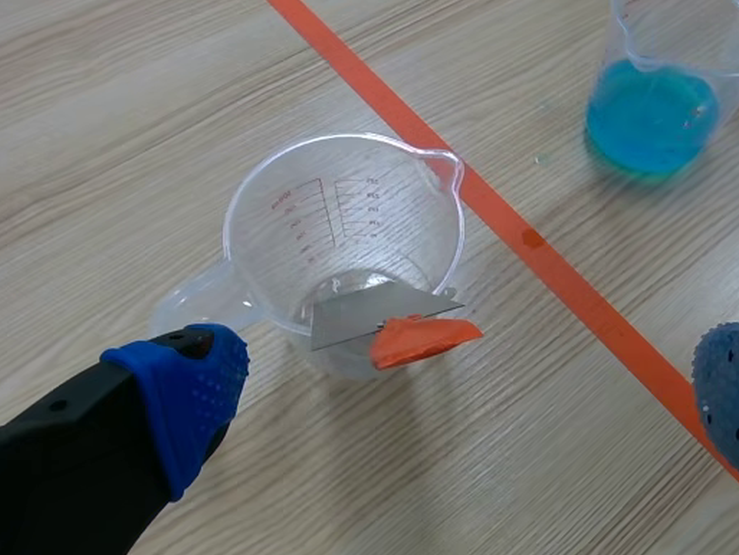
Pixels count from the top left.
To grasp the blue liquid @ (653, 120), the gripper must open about 70 millimeters.
